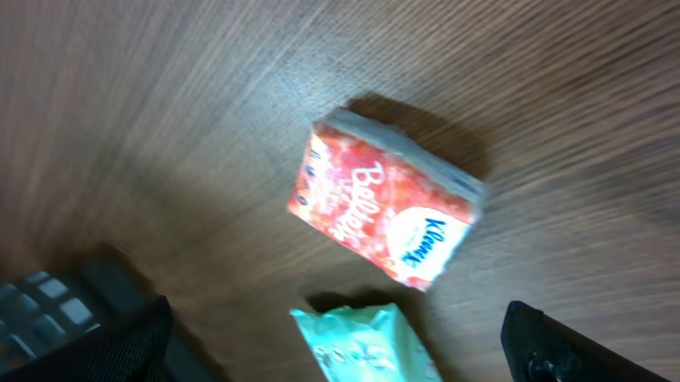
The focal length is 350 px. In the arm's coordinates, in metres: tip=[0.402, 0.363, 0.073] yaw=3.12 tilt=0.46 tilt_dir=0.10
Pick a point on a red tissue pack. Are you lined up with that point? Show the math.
Red tissue pack: at (385, 207)
Spot straight below the gripper: (396, 221)
Gap right in the picture ~ -0.005 m
Gap up in the picture ~ 0.005 m
Picture right, in the arm's axes = (cos(yaw), sin(yaw)) = (cos(3.12), sin(3.12)) = (-1.000, 0.022)
Picture up, in the arm's axes = (-sin(yaw), cos(yaw)) = (-0.022, -1.000)
Move = gap right * picture right + gap up * picture up = -0.005 * (-1.000, 0.022) + 0.005 * (-0.022, -1.000) = (0.005, -0.005) m
Target = tip + move = (0.402, 0.363) + (0.005, -0.005) = (0.407, 0.358) m
Distance to move = sqrt(0.005**2 + (-0.005)**2) = 0.007 m
Lined up (within 0.02 m)? 0.007 < 0.02, so yes
